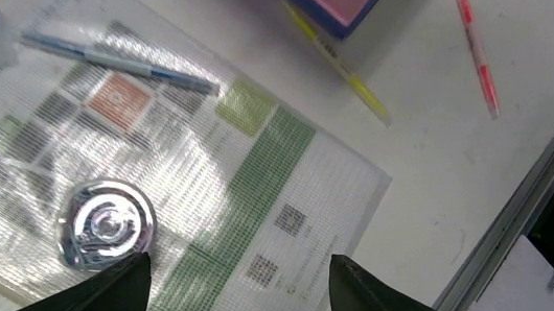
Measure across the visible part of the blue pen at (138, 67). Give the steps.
Actual size ≈ 14.9 cm
Opposite edges: (21, 37), (218, 88)
Apparent size = sqrt((218 - 21)^2 + (88 - 37)^2) = 203 px
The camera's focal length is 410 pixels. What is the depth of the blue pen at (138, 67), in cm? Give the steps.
Distance from the camera = focal length * actual size / apparent size = 410 * 14.9 / 203 = 30.1 cm
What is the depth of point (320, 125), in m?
0.349
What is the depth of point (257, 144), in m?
0.331
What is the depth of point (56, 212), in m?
0.280
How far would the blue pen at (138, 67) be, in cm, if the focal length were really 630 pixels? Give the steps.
Distance from the camera = focal length * actual size / apparent size = 630 * 14.9 / 203 = 46.2 cm
